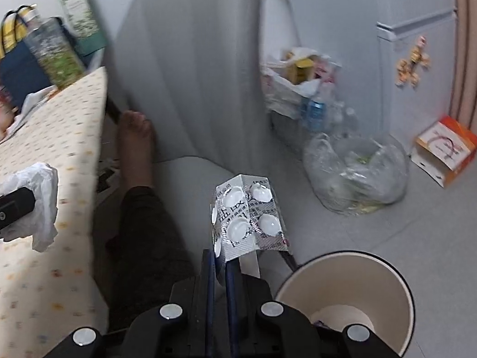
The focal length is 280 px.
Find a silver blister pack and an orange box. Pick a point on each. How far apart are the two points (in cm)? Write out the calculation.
Silver blister pack: at (246, 213), depth: about 11.7 cm
Orange box: at (447, 149), depth: about 78.8 cm
Offset across the image: about 87.6 cm
Depth offset = 78.8 - 11.7 = 67.1 cm
Total distance = sqrt(offset across the image^2 + depth offset^2) = sqrt(87.6^2 + 67.1^2) = 110.3 cm
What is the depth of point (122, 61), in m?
0.61
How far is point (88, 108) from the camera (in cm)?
43.4
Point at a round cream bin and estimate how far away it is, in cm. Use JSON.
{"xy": [346, 305], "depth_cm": 56.1}
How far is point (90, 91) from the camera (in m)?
0.50
